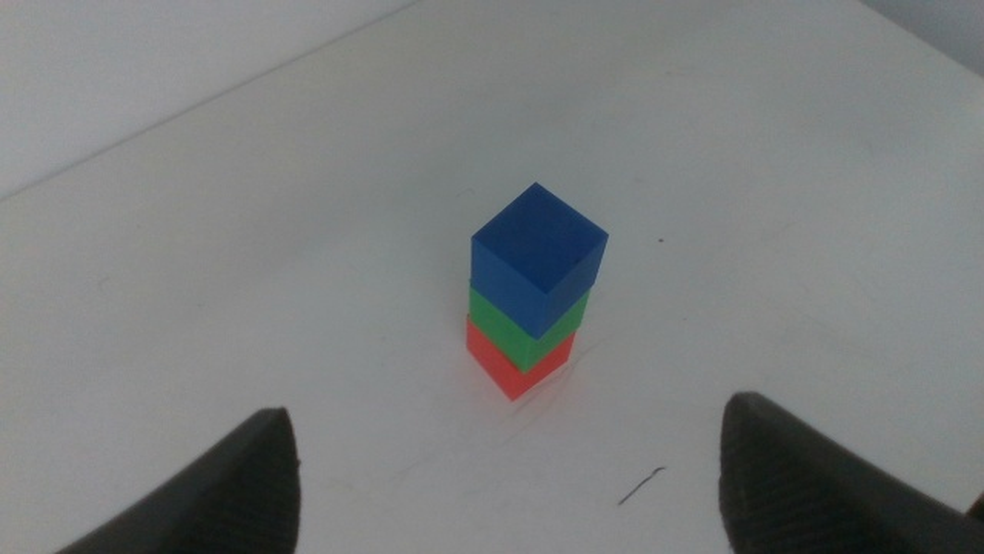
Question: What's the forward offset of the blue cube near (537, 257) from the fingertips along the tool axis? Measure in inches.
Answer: That'd be 8.7 inches.

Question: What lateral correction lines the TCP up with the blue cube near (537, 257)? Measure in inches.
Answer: Around 0.7 inches to the right.

